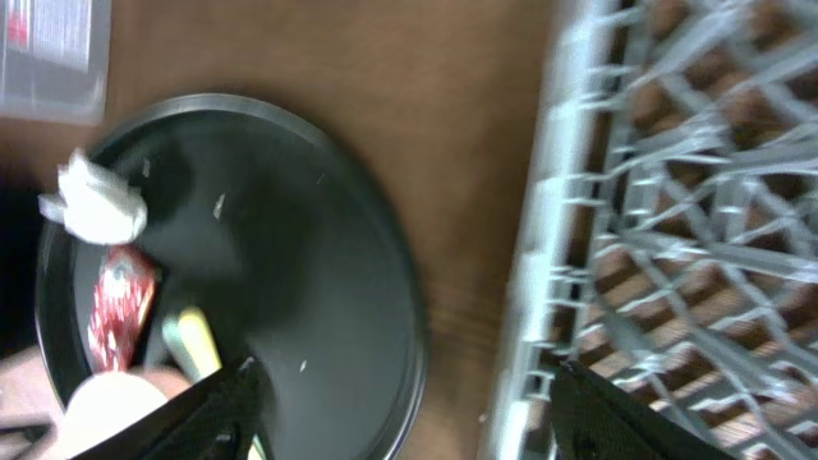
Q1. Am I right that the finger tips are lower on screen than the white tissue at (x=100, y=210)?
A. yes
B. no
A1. A

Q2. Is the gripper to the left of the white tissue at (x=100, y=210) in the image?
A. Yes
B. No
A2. B

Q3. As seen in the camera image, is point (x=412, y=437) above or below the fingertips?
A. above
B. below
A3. B

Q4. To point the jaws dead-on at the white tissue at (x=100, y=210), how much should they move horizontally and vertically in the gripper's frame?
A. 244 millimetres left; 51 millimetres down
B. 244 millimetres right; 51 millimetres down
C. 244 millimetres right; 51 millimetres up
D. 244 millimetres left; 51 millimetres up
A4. A

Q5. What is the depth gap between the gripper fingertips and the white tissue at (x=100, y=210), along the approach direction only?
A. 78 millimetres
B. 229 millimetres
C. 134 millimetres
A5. B

